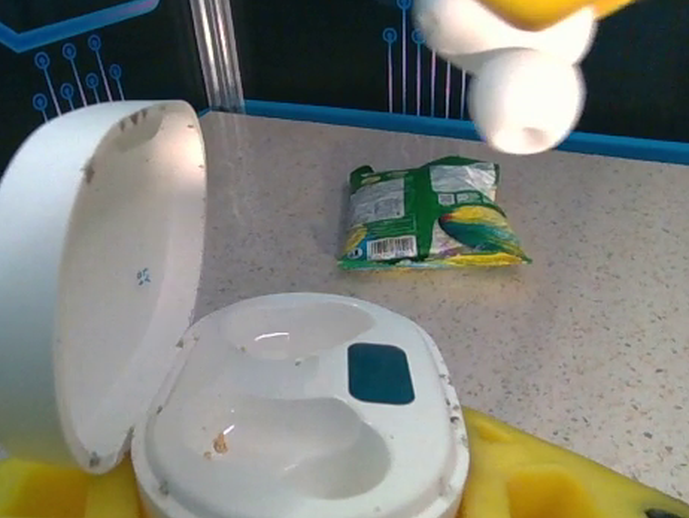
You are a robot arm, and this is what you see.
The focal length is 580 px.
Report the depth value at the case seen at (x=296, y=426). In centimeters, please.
6.5
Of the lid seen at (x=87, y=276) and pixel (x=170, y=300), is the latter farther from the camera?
yes
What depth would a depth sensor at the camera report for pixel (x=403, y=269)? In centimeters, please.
43.1
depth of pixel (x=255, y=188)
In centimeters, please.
56.8
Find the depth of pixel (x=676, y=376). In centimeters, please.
33.8
